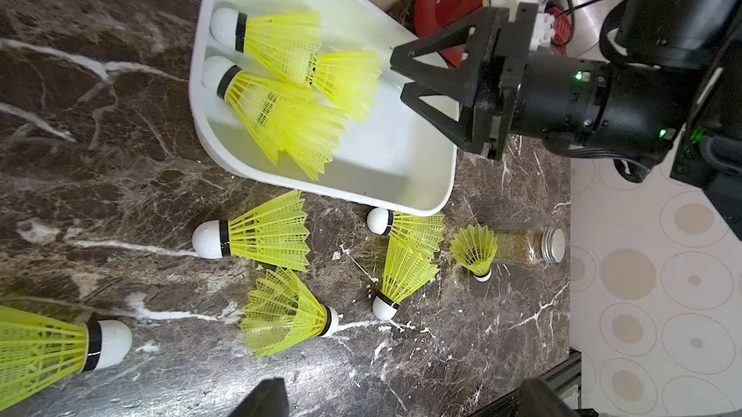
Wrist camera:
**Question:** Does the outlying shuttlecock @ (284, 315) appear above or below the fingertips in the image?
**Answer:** above

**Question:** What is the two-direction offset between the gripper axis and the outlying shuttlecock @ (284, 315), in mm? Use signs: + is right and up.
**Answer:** (-101, -111)

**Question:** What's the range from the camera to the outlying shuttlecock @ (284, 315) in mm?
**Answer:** 277

